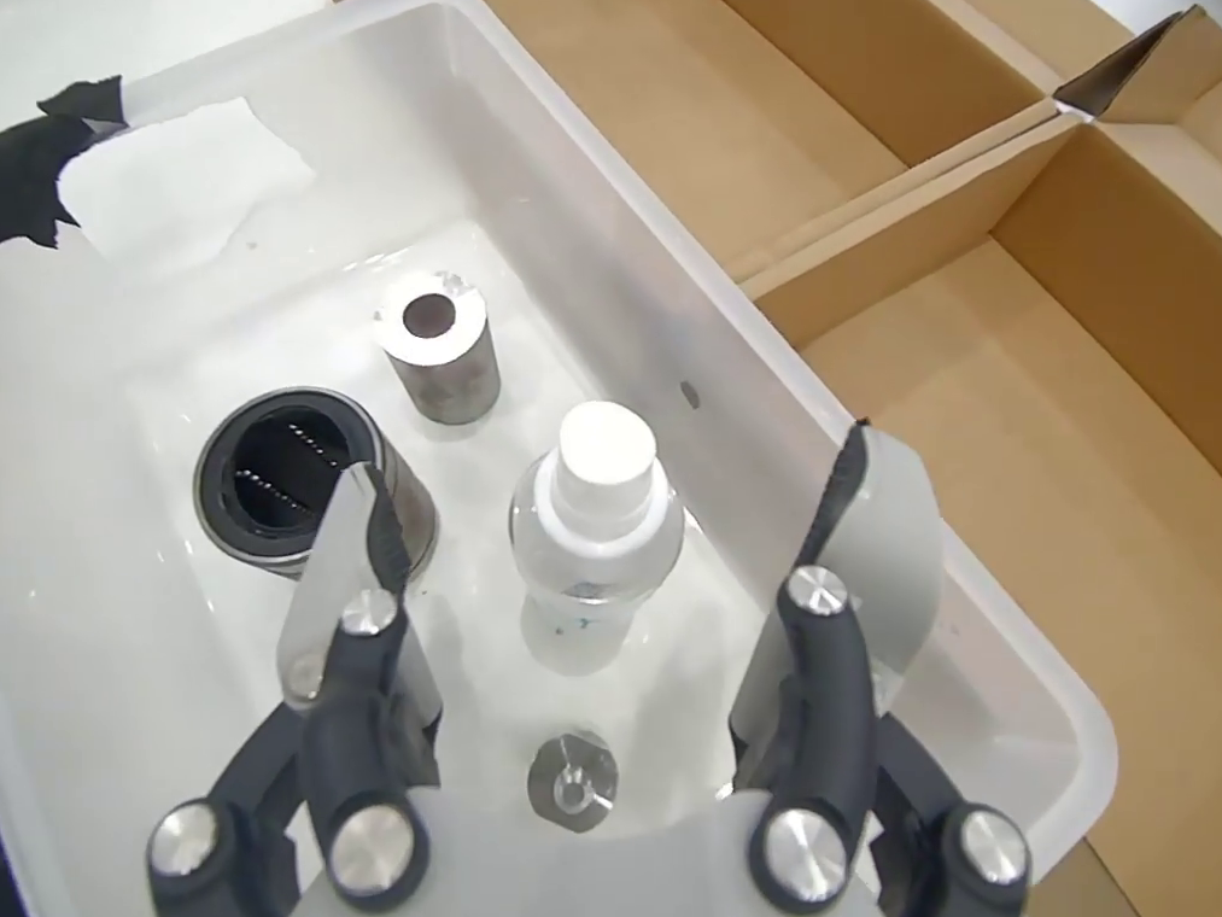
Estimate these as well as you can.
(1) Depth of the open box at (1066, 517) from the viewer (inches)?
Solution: In this image, the depth of the open box at (1066, 517) is roughly 9.1 inches.
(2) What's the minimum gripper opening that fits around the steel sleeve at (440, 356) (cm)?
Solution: From the image, the width of the steel sleeve at (440, 356) is estimated at 3.4 centimeters.
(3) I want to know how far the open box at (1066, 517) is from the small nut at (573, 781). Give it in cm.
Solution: The segment joining the open box at (1066, 517) and the small nut at (573, 781) has a length of 22.3 centimeters.
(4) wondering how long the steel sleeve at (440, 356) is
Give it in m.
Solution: The object referred to as the steel sleeve at (440, 356) is roughly 0.059 meters long.
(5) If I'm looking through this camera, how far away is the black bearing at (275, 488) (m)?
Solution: The black bearing at (275, 488) sits 0.179 meters from the camera.
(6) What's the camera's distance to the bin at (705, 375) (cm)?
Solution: The range from the camera to the bin at (705, 375) is 17.2 centimeters.
